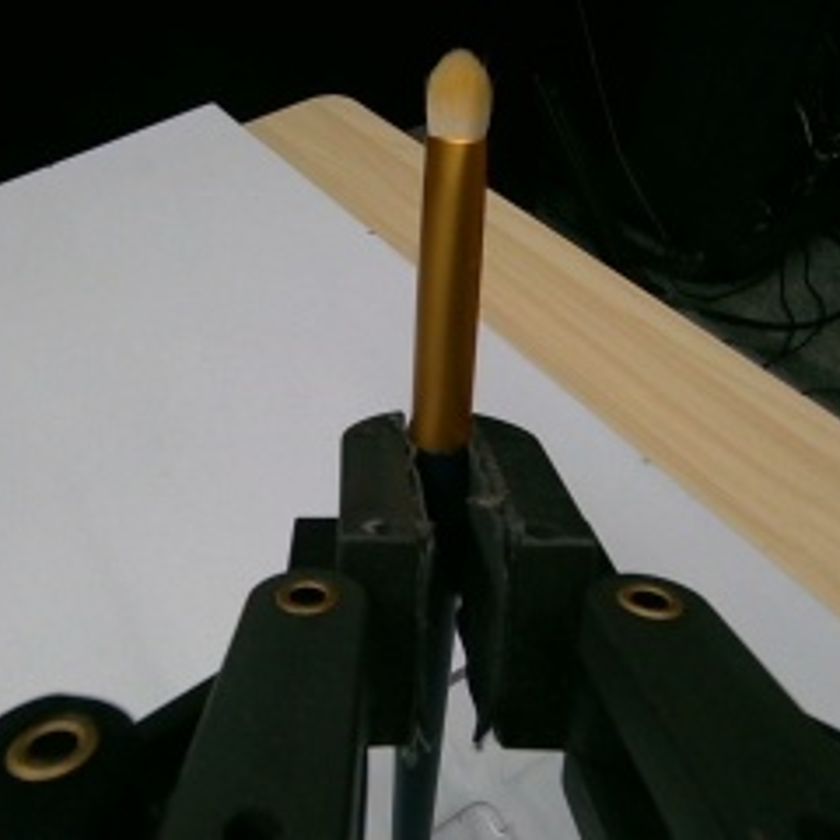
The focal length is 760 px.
### distance from camera to the makeup brush at (456,103) in inches? Roughly is fine. Write numbers in words.
Three inches

### Next: overall length of the makeup brush at (456,103). Measure in inches. Roughly is fine. Write numbers in words.
Two inches

